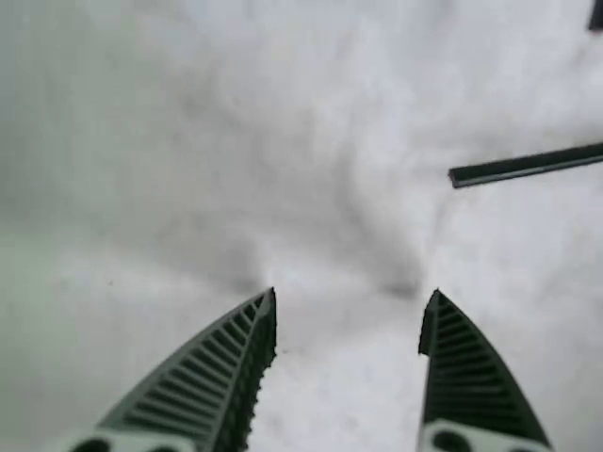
Q1. Estimate how far the spot at (x=224, y=273) lies from the spot at (x=238, y=177) in the physical scene. I need it in centimetres.
A1. 3.2

Q2. Estimate how far the spot at (x=242, y=218) lies from the spot at (x=285, y=319) in the physical scene. I need it in centimetres.
A2. 4.0

Q3. Estimate how far the spot at (x=216, y=260) lies from the spot at (x=91, y=81) in the physical scene. I need it in centimetres.
A3. 5.4

Q4. What's the distance from my viewpoint to the spot at (x=238, y=177) (centimetres)?
A4. 10.6

Q5. Need depth of the spot at (x=285, y=319) from the camera. I need it in centimetres.
A5. 13.3

Q6. If I'm looking through this camera, how far away is the spot at (x=242, y=218) (centimetres)?
A6. 11.2

Q7. Looking at this photo, what's the depth of the spot at (x=224, y=273) (centimetres)?
A7. 12.3

Q8. How far off is the spot at (x=367, y=30) from whoever took this picture (centimetres)?
A8. 8.7

